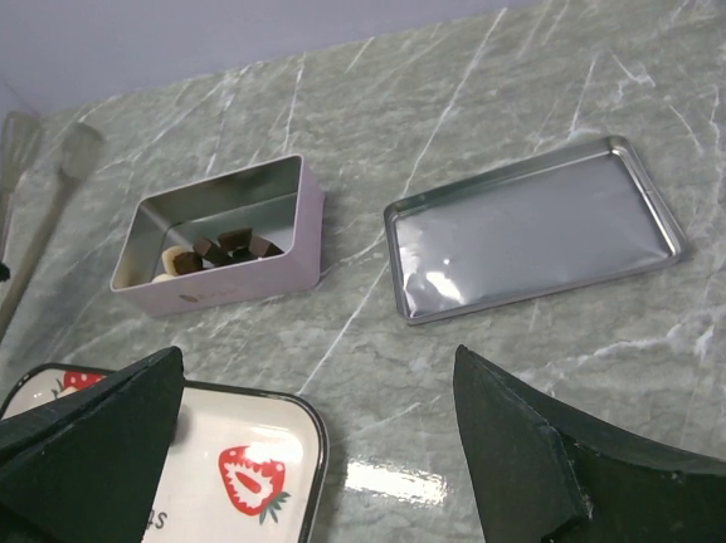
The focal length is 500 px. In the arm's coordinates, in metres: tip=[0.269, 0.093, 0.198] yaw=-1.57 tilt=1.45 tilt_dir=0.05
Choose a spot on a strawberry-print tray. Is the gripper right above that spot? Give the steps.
Strawberry-print tray: at (235, 505)
Where the gripper would land: (454, 488)
Offset right in the image: about -0.151 m
Offset up in the image: about -0.002 m
Image right, in the arm's axes = (cos(yaw), sin(yaw)) = (cos(-1.57), sin(-1.57)) = (0.001, -1.000)
Image up, in the arm's axes = (-sin(yaw), cos(yaw)) = (1.000, 0.001)
Move = offset right * image right + offset up * image up = -0.151 * (0.001, -1.000) + (-0.002) * (1.000, 0.001) = (-0.002, 0.151) m
Goal = tip + move = (0.269, 0.093) + (-0.002, 0.151) = (0.267, 0.244) m
Length of the move = sqrt((-0.002)^2 + 0.151^2) = 0.151 m
Lined up (within 0.02 m)? 0.151 >= 0.02, so no
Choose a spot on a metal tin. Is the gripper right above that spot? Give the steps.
Metal tin: at (274, 197)
Where the gripper would land: (454, 488)
Offset right in the image: about -0.141 m
Offset up in the image: about 0.285 m
Image right, in the arm's axes = (cos(yaw), sin(yaw)) = (cos(-1.57), sin(-1.57)) = (0.001, -1.000)
Image up, in the arm's axes = (-sin(yaw), cos(yaw)) = (1.000, 0.001)
Move = offset right * image right + offset up * image up = -0.141 * (0.001, -1.000) + 0.285 * (1.000, 0.001) = (0.285, 0.141) m
Goal = tip + move = (0.269, 0.093) + (0.285, 0.141) = (0.554, 0.234) m
Length of the move = sqrt(0.285^2 + 0.141^2) = 0.318 m
Lined up (within 0.02 m)? 0.318 >= 0.02, so no
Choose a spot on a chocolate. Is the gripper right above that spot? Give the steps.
Chocolate: at (235, 239)
Where the gripper would land: (454, 488)
Offset right in the image: about -0.167 m
Offset up in the image: about 0.227 m
Image right, in the arm's axes = (cos(yaw), sin(yaw)) = (cos(-1.57), sin(-1.57)) = (0.001, -1.000)
Image up, in the arm's axes = (-sin(yaw), cos(yaw)) = (1.000, 0.001)
Move = offset right * image right + offset up * image up = -0.167 * (0.001, -1.000) + 0.227 * (1.000, 0.001) = (0.227, 0.167) m
Goal = tip + move = (0.269, 0.093) + (0.227, 0.167) = (0.496, 0.260) m
Length of the move = sqrt(0.227^2 + 0.167^2) = 0.282 m
Lined up (within 0.02 m)? 0.282 >= 0.02, so no
